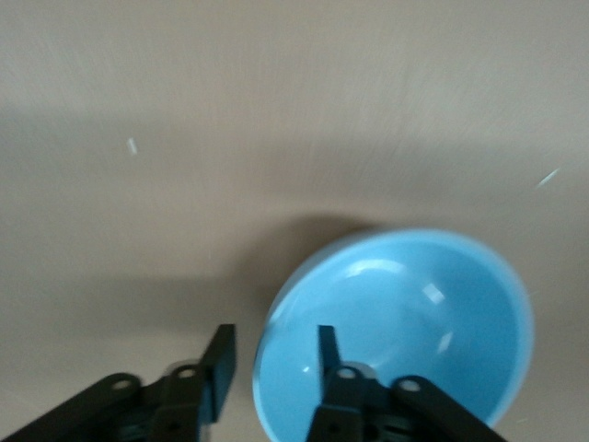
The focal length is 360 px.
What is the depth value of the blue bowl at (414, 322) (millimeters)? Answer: 200
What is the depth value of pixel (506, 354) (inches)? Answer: 6.9
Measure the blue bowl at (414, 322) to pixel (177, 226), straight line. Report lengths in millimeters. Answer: 140
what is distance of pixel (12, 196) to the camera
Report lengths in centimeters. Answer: 16.8
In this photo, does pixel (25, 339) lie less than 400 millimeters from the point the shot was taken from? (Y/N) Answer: Y
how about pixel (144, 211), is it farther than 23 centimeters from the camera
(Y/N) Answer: N
